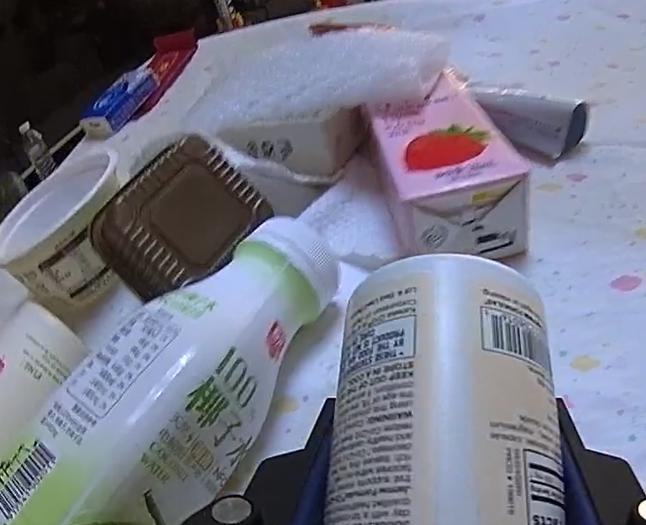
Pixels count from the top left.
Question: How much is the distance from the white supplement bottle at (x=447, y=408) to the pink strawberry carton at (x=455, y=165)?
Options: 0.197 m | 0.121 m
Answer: 0.121 m

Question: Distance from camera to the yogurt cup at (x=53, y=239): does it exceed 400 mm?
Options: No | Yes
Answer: No

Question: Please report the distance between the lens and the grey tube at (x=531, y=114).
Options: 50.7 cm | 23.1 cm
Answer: 23.1 cm

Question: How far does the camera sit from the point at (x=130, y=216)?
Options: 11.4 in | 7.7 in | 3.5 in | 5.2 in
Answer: 7.7 in

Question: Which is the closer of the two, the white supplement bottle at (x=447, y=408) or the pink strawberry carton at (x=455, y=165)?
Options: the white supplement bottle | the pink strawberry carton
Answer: the white supplement bottle

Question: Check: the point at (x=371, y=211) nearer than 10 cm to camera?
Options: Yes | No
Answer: No

